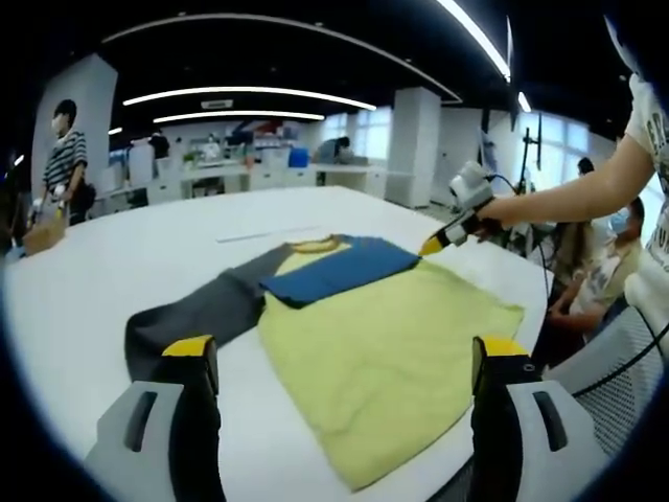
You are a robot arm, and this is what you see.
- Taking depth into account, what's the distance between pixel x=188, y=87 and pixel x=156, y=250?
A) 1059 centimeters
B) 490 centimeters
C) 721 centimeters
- B) 490 centimeters
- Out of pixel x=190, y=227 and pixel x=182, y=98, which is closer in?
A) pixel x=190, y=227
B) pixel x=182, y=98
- A) pixel x=190, y=227
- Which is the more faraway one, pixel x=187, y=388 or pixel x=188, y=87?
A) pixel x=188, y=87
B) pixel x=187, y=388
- A) pixel x=188, y=87
